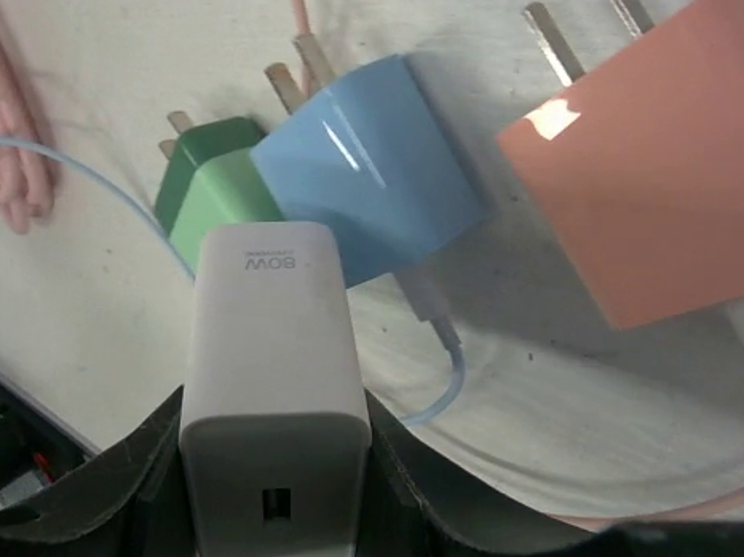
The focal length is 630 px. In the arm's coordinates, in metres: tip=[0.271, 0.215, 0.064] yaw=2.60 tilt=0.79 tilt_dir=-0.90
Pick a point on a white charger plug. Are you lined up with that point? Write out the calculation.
White charger plug: pixel (275, 395)
Where the gripper would land, going straight down: (403, 309)
Gap right in the picture ≈ 0.019 m (as if seen from straight overhead; perspective puts the point's pixel left of the landing spot)
Gap up in the picture ≈ 0.028 m (as if seen from straight overhead; perspective puts the point's pixel below the landing spot)
Picture right, in the arm's axes = (cos(yaw), sin(yaw)) = (cos(2.60), sin(2.60)) = (-0.857, 0.516)
Picture up, in the arm's axes = (-sin(yaw), cos(yaw)) = (-0.516, -0.857)
Move = gap right · picture right + gap up · picture up = 0.019 · (-0.857, 0.516) + 0.028 · (-0.516, -0.857) = (-0.031, -0.014) m
Goal = tip + move = (0.271, 0.215) + (-0.031, -0.014) = (0.240, 0.201) m
Distance to move = √((-0.031)² + (-0.014)²) = 0.034 m
Lined up (within 0.02 m)? 0.034 ≥ 0.02, so no
